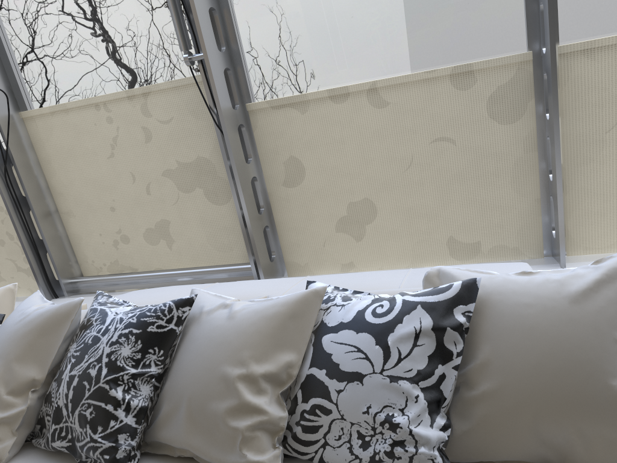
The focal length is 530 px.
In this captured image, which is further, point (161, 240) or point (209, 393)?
point (161, 240)

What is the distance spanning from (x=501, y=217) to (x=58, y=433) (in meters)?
2.20

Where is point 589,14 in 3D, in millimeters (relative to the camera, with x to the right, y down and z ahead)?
(1255, -967, 2385)

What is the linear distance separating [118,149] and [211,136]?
62cm

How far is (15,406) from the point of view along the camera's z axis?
1.71 metres

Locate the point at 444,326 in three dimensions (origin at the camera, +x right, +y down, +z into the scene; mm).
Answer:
(351, 245, 1381)

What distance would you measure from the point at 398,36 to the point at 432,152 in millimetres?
594

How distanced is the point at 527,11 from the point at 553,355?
176 cm

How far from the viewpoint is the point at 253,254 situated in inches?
121

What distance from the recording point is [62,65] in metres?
3.15

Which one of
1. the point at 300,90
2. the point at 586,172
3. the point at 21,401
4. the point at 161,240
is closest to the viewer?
the point at 21,401

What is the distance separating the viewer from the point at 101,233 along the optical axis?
11.3 ft

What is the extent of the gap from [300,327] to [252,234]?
140 centimetres

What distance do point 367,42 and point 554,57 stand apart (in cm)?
88

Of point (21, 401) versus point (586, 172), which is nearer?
point (21, 401)

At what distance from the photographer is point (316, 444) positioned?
4.60 feet

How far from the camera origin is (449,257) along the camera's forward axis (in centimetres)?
292

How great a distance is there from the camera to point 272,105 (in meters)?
2.83

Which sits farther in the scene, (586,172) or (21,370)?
(586,172)

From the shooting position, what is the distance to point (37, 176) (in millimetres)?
3386

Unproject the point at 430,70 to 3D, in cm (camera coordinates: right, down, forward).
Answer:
(59, -77, 257)

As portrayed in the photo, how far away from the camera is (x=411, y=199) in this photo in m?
2.85

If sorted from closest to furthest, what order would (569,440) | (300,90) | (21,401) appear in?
(569,440), (21,401), (300,90)
